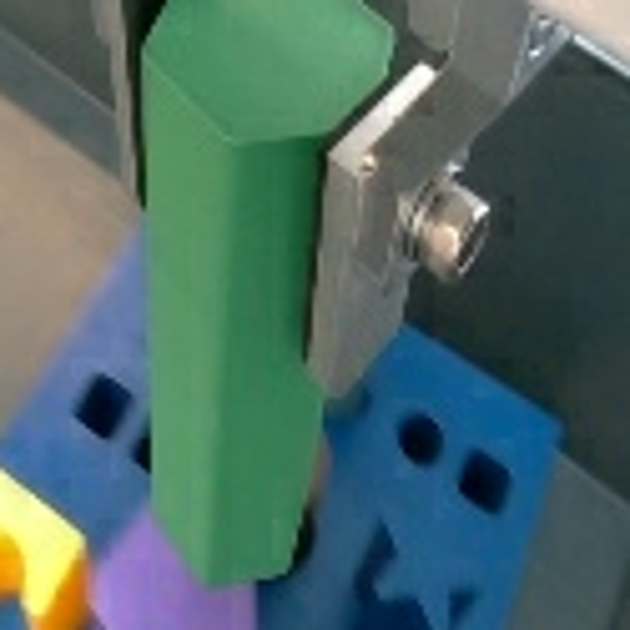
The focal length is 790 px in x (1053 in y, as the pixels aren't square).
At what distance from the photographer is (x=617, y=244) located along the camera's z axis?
394 millimetres

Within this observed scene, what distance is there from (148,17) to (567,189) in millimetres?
298

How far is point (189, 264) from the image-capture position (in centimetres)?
13.5

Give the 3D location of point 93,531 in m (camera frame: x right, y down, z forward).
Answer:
(-0.099, 0.072, 0.338)

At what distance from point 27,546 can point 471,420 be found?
8.58 inches

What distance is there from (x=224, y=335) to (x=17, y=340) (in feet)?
1.089

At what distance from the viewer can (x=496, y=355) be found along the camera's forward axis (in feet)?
1.495

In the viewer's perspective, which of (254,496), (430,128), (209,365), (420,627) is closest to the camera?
(430,128)

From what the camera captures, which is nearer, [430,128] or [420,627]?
[430,128]

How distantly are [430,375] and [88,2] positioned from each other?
282mm

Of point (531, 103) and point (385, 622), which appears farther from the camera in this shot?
point (531, 103)

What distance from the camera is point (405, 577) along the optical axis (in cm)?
29.9

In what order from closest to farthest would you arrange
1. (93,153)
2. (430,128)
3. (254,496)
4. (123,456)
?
(430,128), (254,496), (123,456), (93,153)

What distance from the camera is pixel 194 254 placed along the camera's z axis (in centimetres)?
13.2

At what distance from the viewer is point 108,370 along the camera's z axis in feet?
1.232

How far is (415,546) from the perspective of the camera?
30.5cm

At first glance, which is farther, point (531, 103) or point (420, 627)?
point (531, 103)

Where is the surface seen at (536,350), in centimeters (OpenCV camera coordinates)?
(11.8, 1.5, 44.0)

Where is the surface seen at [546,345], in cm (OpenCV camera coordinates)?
(12.2, 1.3, 43.6)

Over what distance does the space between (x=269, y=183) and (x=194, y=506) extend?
71 mm

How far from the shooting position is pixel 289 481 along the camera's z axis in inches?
6.78

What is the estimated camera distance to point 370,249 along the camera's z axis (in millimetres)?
122

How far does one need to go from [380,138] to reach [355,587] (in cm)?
25.7
